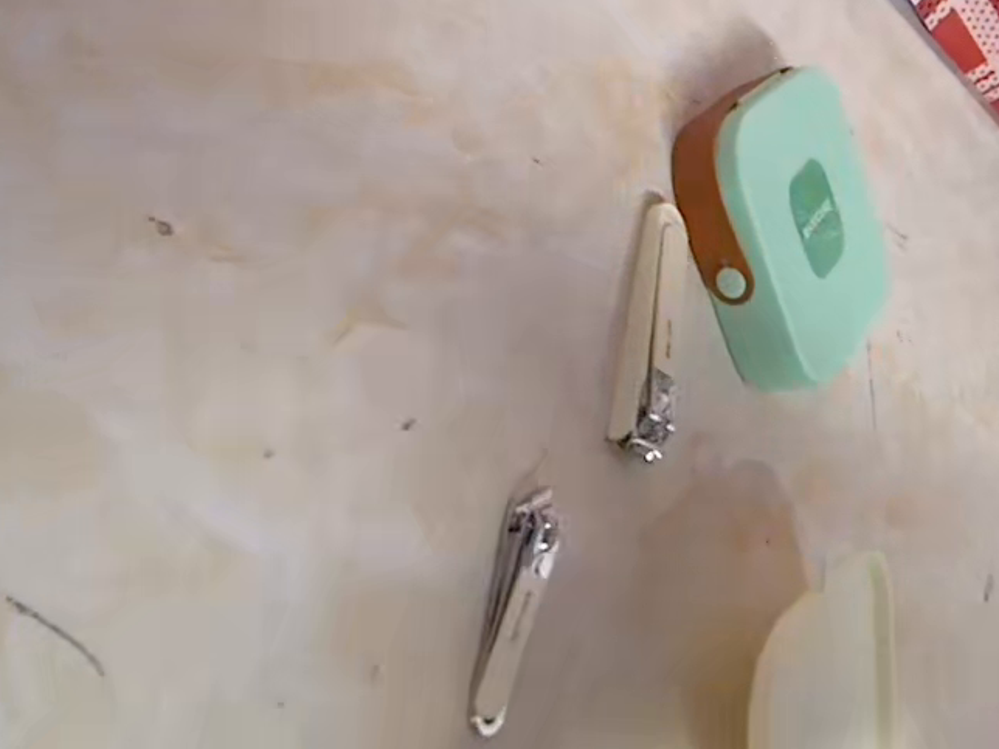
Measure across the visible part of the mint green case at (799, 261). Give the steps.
Actual size ≈ 12.3 cm
Edges: (799, 69), (799, 388)
Size in pixels = 388 - 69 = 319 px
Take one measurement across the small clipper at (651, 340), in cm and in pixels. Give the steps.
Actual size ≈ 8.8 cm
Edges: (638, 458), (668, 204)
Size in pixels = sqrt((668 - 638)^2 + (458 - 204)^2) = 256 px
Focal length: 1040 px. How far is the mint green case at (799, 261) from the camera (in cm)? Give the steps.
Depth = focal length * actual size / size in pixels = 1040 * 12.3 / 319 = 40.1 cm
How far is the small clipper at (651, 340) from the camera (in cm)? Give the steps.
Depth = focal length * actual size / size in pixels = 1040 * 8.8 / 256 = 35.8 cm
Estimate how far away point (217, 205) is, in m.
0.23
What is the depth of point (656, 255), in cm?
35.9
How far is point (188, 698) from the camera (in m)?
0.21
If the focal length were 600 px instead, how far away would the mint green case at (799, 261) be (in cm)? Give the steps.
Depth = focal length * actual size / size in pixels = 600 * 12.3 / 319 = 23.1 cm
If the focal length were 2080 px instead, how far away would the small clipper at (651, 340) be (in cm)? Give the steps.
Depth = focal length * actual size / size in pixels = 2080 * 8.8 / 256 = 71.5 cm
